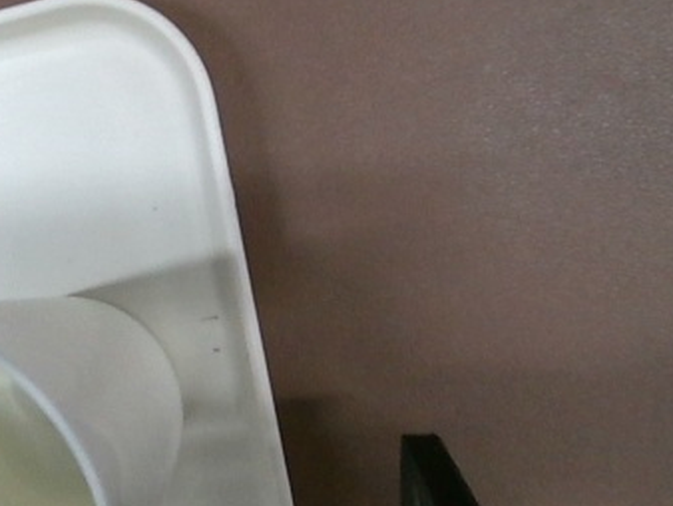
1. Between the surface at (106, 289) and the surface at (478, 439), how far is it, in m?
Looks like 0.099 m.
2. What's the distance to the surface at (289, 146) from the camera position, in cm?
19.3 cm from the camera.
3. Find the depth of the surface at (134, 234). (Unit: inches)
Its depth is about 7.6 in.
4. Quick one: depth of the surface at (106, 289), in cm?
It's roughly 19.5 cm from the lens.
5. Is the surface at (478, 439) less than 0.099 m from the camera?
no
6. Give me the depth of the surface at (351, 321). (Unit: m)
About 0.197 m.
